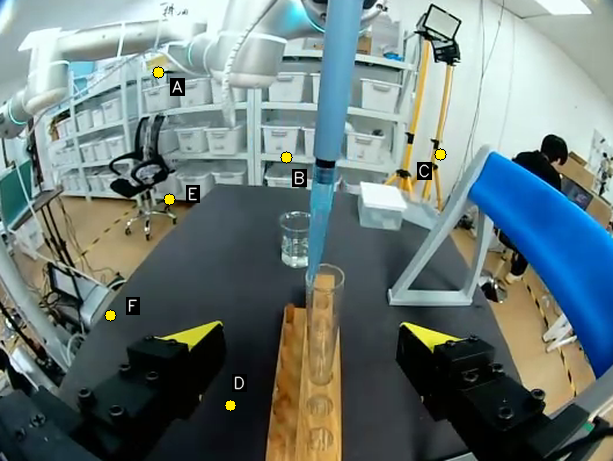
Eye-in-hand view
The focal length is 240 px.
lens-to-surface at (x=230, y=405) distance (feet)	0.7
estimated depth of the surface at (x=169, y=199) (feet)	7.6
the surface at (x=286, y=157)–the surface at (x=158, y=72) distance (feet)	4.8
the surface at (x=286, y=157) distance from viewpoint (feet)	6.1
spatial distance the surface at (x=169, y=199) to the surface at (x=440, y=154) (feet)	9.3
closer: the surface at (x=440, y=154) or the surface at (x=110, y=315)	surface at (x=110, y=315)
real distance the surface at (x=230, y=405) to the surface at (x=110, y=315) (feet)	0.9
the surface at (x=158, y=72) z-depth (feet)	5.0
